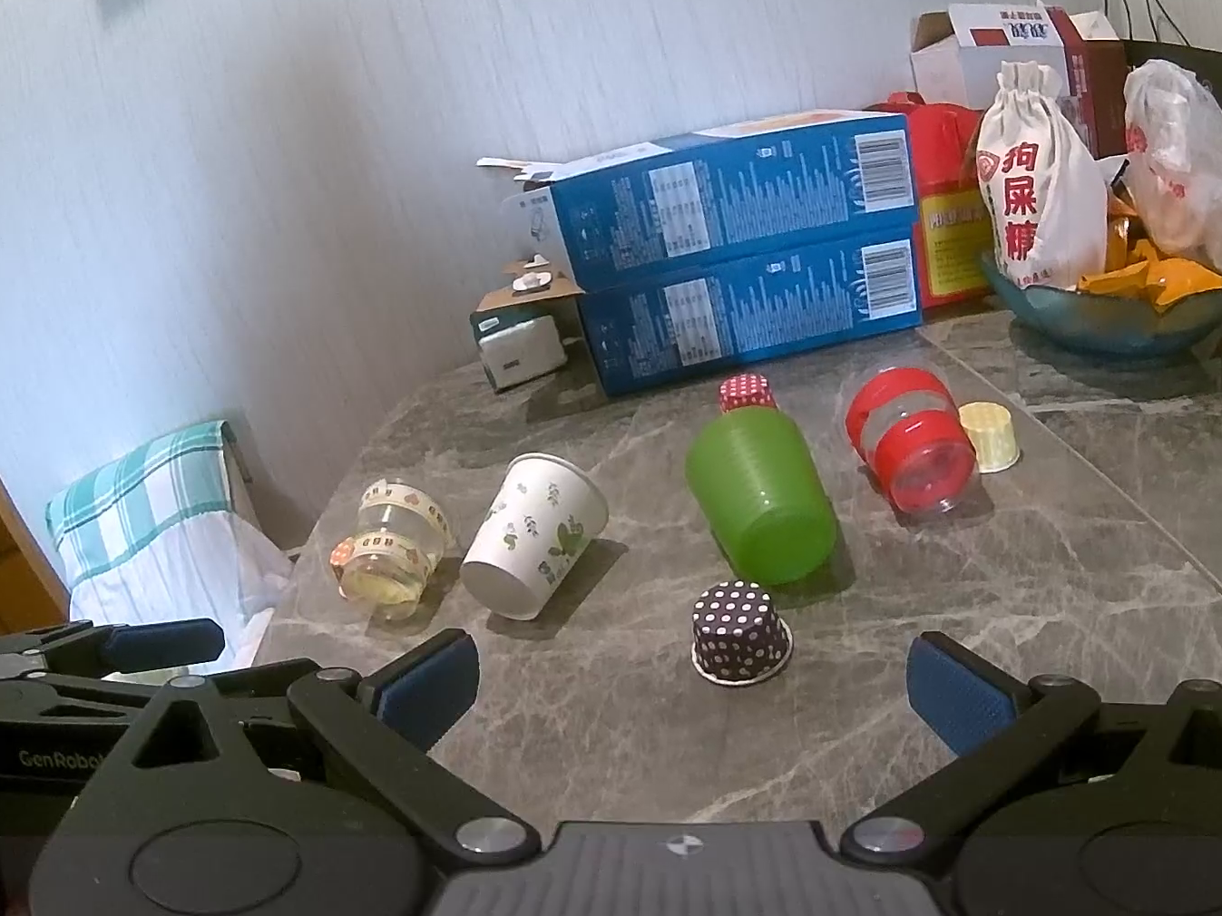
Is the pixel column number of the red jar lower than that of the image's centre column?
no
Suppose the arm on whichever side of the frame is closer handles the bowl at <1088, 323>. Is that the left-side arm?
no
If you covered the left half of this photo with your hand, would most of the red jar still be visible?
yes
